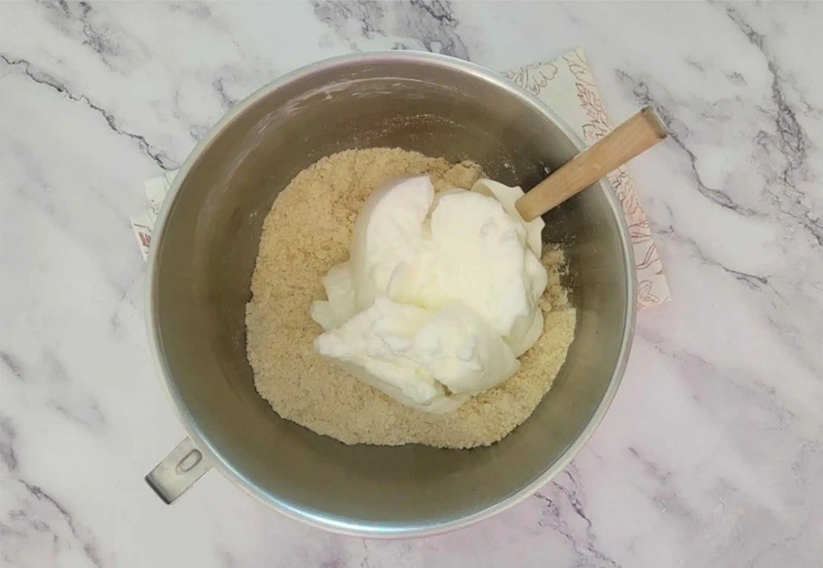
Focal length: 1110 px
[request] Teleop here, how wide is the bowl rim so I can set the jaws? Reply in plain English.
[reply] 0.227 metres
[request] Need depth of the bowl rim from the camera. Reply in plain English.
[reply] Close to 0.517 metres.
[request] How wide is the stainless steel mixing bowl from the gripper's point of view? Reply in plain English.
[reply] It's about 0.238 metres across.
[request] width of the ground almond crumb? Reply in plain English.
[reply] Around 0.168 metres across.
[request] What distance is the bowl handle at (178, 471) from the camera at? Reply in plain English.
[reply] Maybe 0.529 metres.
